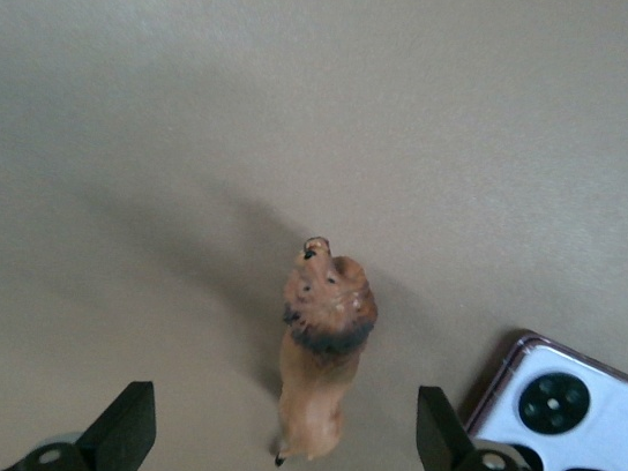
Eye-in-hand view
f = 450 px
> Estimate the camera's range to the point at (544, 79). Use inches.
7.5 in
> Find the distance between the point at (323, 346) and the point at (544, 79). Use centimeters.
14.7 cm
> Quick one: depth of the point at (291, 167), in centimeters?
20.2 cm
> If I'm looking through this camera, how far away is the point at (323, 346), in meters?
0.140 m
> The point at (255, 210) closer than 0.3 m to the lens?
yes
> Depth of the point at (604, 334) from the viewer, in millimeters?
207 mm
